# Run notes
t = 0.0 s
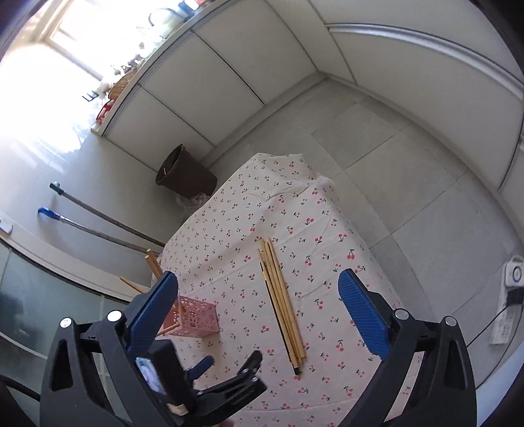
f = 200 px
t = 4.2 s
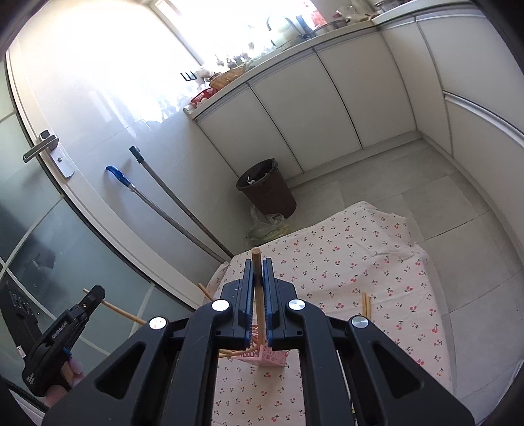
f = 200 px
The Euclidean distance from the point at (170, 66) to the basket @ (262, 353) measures 158.6 centimeters.
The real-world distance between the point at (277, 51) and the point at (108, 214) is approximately 143.8 centimeters.
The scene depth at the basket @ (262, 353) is 28.4 centimeters.
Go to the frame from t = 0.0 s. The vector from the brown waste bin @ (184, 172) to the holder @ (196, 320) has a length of 80.7 centimeters.
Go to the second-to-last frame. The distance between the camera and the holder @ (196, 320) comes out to 34.3 centimeters.
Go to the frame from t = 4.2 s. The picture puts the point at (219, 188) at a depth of 111.0 centimeters.
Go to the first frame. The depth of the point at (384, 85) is 50.4 centimeters.
